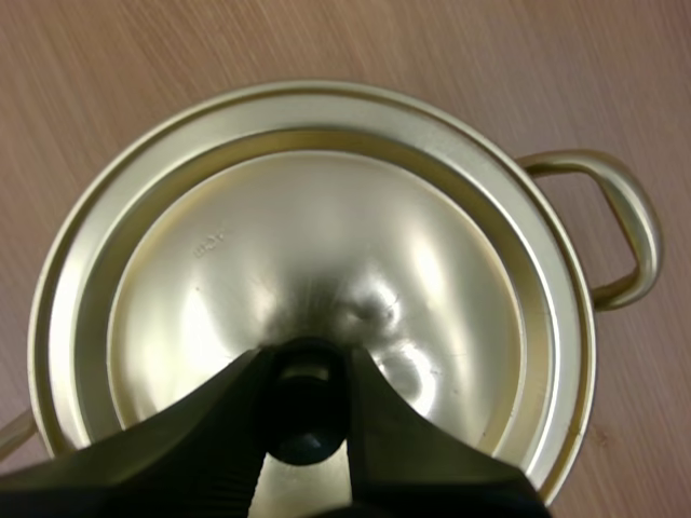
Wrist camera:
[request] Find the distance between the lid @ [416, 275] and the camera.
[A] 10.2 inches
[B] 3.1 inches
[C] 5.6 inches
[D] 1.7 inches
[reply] C
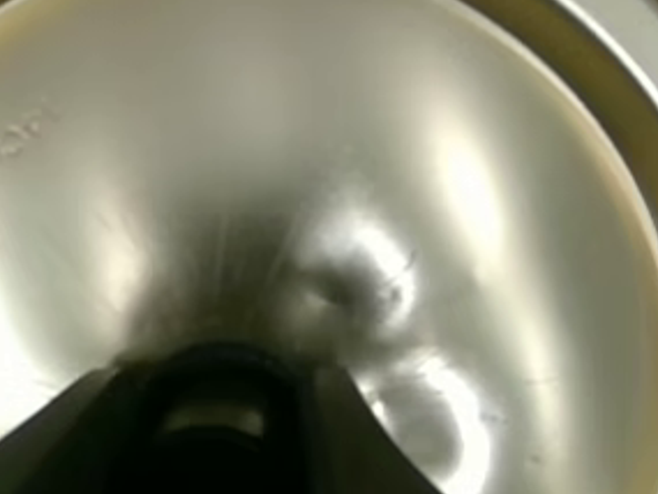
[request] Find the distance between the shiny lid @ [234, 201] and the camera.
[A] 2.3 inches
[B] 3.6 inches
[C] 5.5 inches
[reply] C
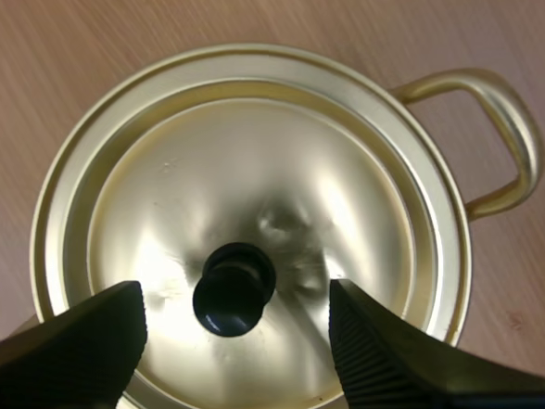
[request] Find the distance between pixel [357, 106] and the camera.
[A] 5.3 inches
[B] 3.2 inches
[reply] A
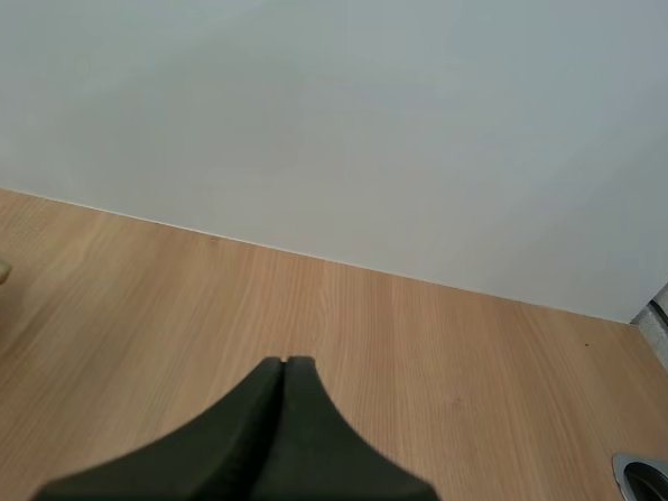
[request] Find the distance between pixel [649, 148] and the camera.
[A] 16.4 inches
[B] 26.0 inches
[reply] A
